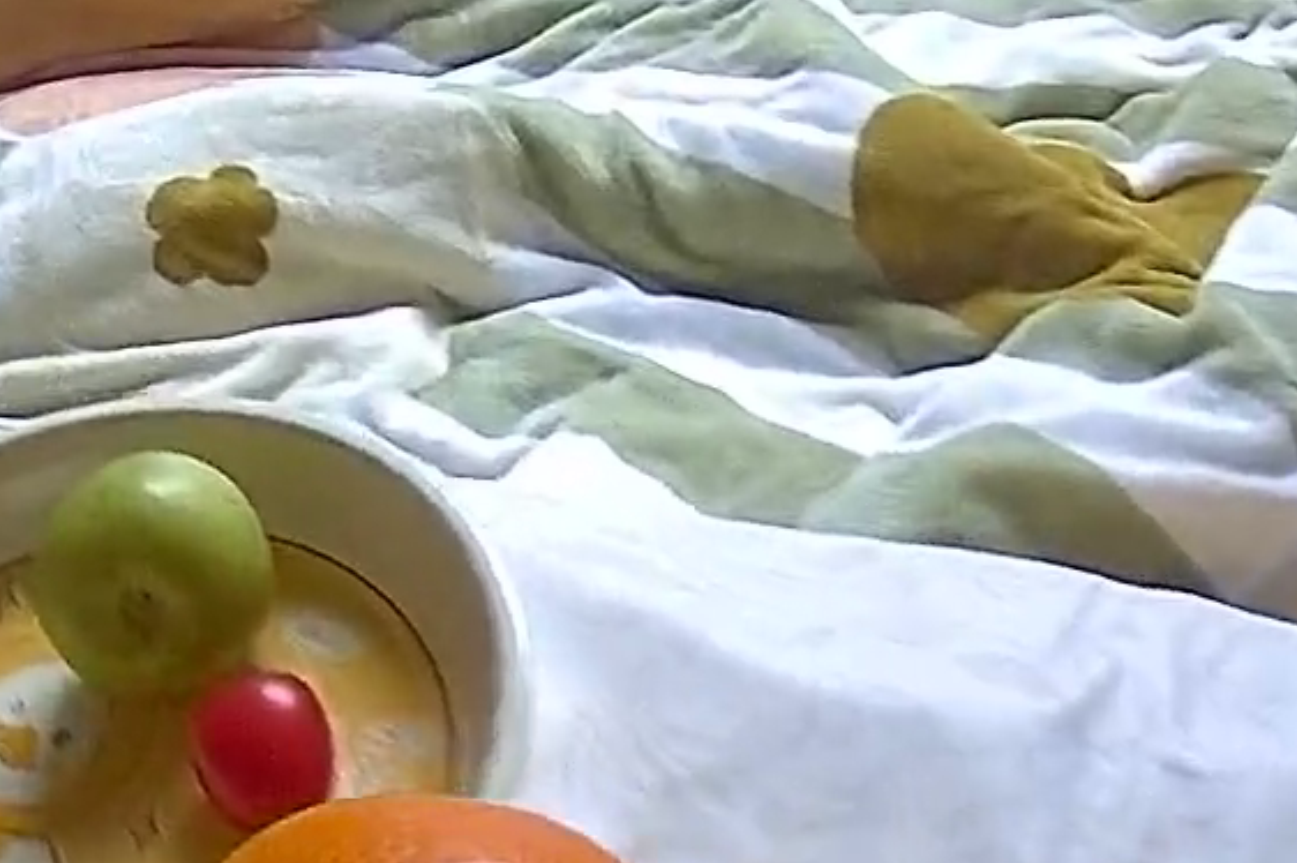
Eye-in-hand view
> Where along the depth axis is the green fruit near 148,587, counting from the camera? Roughly is fine.
14in.
> is the green fruit near 148,587 thinner than 4in across
Reply YES or NO.
YES.
> i need the depth for the small red tomato near 264,741
Roughly is fine.
13in.
